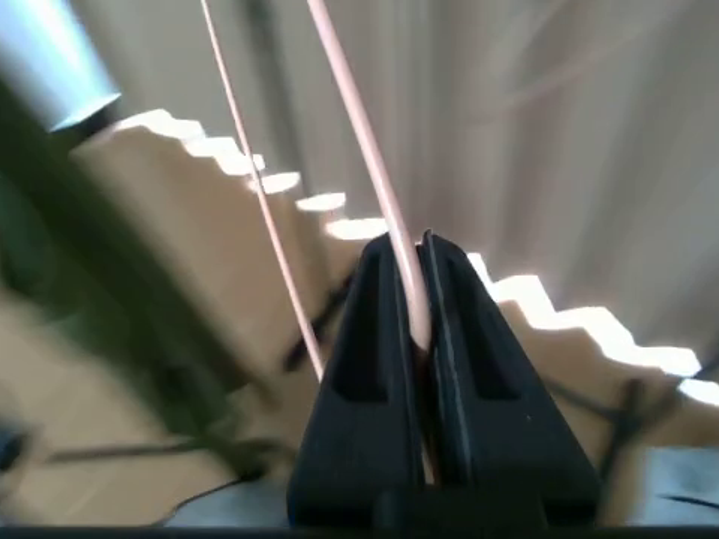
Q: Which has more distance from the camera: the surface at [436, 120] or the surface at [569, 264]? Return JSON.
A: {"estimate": "surface at [569, 264]"}
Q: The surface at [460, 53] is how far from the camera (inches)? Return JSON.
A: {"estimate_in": 32.0}
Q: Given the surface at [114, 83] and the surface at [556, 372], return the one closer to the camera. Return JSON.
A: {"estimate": "surface at [556, 372]"}
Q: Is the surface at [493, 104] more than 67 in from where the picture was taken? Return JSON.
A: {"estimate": false}
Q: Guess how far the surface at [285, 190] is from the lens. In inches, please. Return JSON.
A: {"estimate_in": 55.4}
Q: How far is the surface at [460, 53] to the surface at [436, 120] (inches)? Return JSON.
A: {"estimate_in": 5.9}
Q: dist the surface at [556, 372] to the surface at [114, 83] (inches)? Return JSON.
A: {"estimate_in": 56.3}
